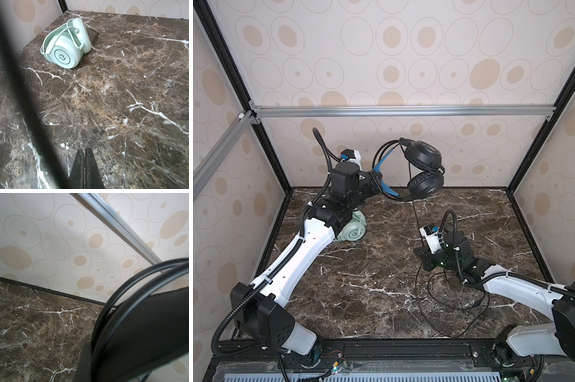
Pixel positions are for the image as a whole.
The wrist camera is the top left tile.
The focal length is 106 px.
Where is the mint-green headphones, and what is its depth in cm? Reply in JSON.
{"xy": [66, 49], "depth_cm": 28.6}
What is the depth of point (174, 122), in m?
0.201
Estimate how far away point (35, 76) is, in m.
0.395
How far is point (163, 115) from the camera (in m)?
0.213
